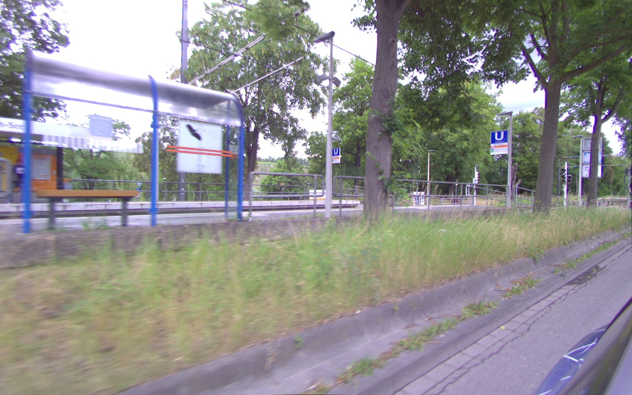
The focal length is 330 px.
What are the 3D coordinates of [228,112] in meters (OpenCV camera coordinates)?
(-1.48, -1.39, 5.80)

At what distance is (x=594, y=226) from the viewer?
983 cm

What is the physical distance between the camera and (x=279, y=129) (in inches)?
823

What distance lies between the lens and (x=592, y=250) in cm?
765

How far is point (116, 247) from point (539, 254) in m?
7.11

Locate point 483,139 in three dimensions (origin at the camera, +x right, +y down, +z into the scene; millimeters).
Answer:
(17536, -5347, 33336)

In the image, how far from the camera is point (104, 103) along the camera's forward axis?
15.3 feet

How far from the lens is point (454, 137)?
33.2 m

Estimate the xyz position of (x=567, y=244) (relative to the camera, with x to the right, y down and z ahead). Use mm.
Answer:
(5944, 1124, 7605)

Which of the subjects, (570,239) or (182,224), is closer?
(182,224)

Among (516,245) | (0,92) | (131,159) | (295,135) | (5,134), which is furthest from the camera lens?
(295,135)

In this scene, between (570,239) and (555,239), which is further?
(570,239)

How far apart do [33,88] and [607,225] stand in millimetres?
15448

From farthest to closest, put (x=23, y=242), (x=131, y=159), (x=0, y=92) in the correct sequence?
(x=0, y=92), (x=131, y=159), (x=23, y=242)

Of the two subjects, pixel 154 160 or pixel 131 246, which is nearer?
pixel 131 246

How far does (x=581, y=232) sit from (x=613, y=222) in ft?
14.0

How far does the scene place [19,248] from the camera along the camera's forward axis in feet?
12.7

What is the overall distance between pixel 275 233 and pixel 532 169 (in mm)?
52595

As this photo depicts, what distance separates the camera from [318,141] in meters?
26.7

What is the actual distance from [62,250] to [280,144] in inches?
750

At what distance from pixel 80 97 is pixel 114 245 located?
201 cm

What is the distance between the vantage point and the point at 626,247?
381 inches

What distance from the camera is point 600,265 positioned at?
713 centimetres
